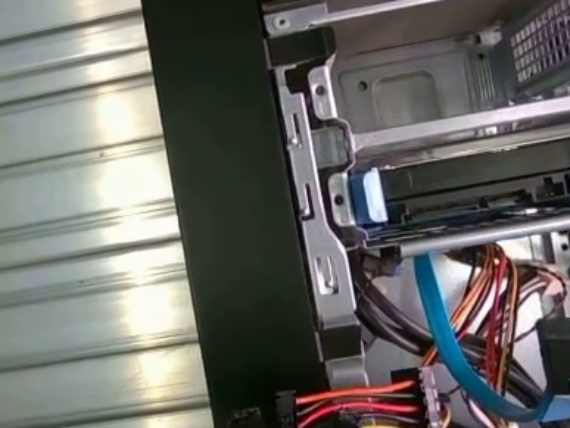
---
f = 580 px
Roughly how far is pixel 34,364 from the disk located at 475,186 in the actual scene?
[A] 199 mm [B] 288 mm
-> B
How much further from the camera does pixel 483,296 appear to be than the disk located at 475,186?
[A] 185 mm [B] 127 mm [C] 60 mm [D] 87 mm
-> D
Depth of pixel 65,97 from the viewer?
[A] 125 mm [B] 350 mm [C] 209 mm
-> B
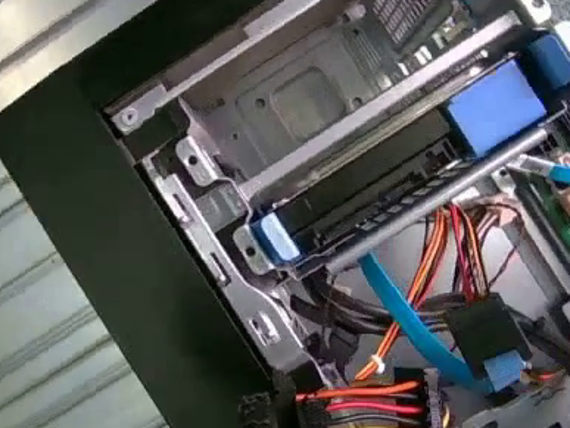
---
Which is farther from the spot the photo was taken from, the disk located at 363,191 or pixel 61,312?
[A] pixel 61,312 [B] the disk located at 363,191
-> A
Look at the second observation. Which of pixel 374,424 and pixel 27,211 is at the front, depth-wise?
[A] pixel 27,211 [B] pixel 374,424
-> B
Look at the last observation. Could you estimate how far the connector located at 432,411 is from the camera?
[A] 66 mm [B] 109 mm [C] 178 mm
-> C
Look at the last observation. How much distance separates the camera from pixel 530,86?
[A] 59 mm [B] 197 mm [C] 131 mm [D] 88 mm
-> B
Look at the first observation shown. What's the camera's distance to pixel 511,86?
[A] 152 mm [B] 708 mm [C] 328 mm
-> C
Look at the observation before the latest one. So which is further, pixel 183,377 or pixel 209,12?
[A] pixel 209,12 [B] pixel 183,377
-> B
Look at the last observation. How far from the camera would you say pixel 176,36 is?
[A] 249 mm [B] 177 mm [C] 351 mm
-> B
